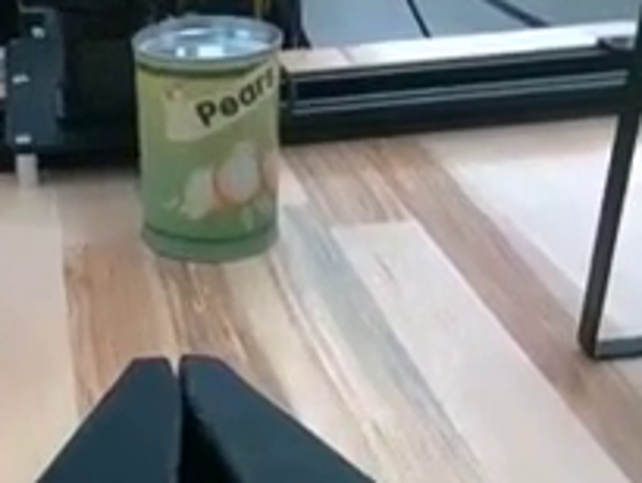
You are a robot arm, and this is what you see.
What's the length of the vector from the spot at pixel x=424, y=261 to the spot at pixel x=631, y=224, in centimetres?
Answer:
About 10.8 centimetres.
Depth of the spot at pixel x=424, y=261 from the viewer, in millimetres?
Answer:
About 494 millimetres.
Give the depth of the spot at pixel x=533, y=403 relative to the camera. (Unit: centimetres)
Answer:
About 40.0 centimetres.
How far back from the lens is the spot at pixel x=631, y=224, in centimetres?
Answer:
About 53.4 centimetres.
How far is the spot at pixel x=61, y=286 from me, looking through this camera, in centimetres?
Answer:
About 45.9 centimetres.
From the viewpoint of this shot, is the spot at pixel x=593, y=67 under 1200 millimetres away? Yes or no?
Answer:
Yes.
